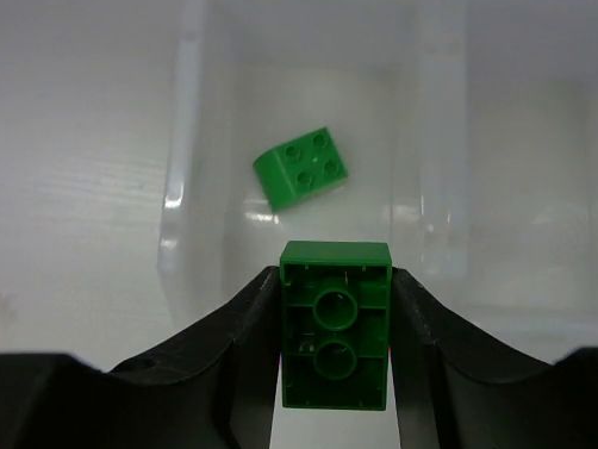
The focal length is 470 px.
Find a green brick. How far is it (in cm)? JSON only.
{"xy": [336, 282], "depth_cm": 13.2}
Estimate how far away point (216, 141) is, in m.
0.241
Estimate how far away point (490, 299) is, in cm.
27.4
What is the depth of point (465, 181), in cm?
20.4
